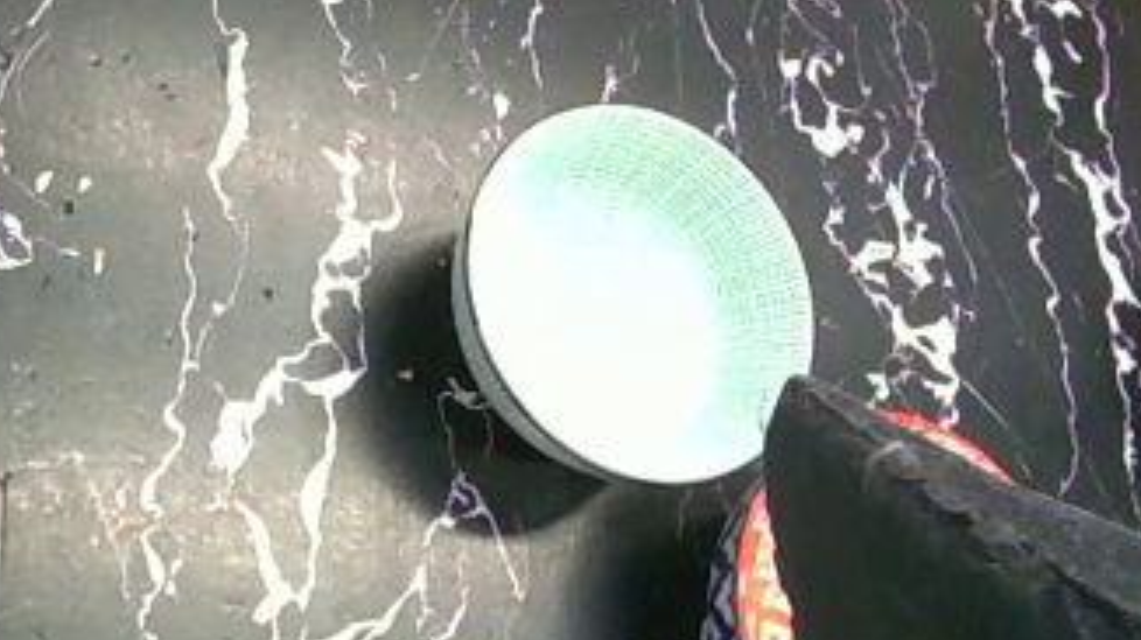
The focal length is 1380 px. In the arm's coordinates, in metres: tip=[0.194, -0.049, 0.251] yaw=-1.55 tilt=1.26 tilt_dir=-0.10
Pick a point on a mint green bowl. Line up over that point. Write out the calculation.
Mint green bowl: pixel (631, 299)
Spot straight below the gripper: (46, 598)
Offset right in the image ≈ 0.164 m
Offset up in the image ≈ 0.092 m
Image right, in the arm's axes = (cos(yaw), sin(yaw)) = (cos(-1.55), sin(-1.55)) = (0.021, -1.000)
Image up, in the arm's axes = (-sin(yaw), cos(yaw)) = (1.000, 0.021)
Move = offset right × image right + offset up × image up = 0.164 × (0.021, -1.000) + 0.092 × (1.000, 0.021) = (0.095, -0.162) m
New position = tip + move = (0.194, -0.049) + (0.095, -0.162) = (0.289, -0.211) m
Length of the move = √(0.095² + (-0.162)²) = 0.188 m
Already lined up (within 0.02 m)? 0.188 ≥ 0.02, so no
